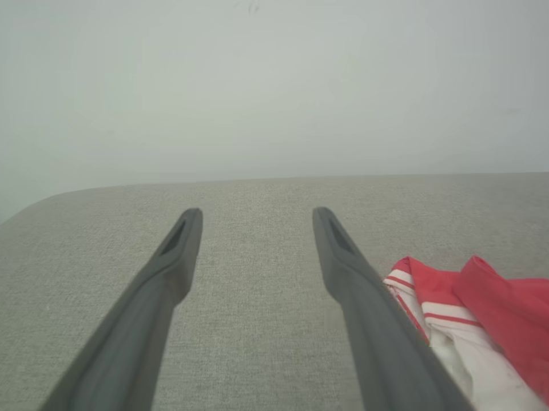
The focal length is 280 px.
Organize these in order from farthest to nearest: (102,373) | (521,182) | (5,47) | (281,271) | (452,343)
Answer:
(5,47) > (521,182) > (281,271) > (452,343) > (102,373)

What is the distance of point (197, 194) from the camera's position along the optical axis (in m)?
0.414

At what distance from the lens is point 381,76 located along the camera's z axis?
532mm

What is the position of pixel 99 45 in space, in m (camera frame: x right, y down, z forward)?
(-0.321, -0.295, 0.487)

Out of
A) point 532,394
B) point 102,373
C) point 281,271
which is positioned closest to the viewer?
point 102,373

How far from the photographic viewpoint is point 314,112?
0.563 meters

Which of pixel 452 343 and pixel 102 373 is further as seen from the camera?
pixel 452 343

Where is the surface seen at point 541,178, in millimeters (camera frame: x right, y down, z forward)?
(428, -43, 438)

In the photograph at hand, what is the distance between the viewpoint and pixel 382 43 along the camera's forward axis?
1.647 ft

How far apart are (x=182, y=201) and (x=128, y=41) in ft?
1.106

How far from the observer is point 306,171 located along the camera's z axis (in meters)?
0.627

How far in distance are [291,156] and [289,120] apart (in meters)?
0.078

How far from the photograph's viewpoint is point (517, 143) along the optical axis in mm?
610

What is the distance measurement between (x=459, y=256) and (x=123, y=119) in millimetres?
609

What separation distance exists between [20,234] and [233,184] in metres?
0.292

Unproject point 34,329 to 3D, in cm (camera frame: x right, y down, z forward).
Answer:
(-19.7, 10.3, 22.1)

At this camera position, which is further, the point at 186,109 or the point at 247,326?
the point at 186,109

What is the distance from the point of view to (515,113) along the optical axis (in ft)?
1.889

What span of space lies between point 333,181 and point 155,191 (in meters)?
0.278

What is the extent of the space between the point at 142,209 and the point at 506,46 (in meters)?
0.708

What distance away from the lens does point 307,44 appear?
499mm

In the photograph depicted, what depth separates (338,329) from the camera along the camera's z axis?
8.51 inches
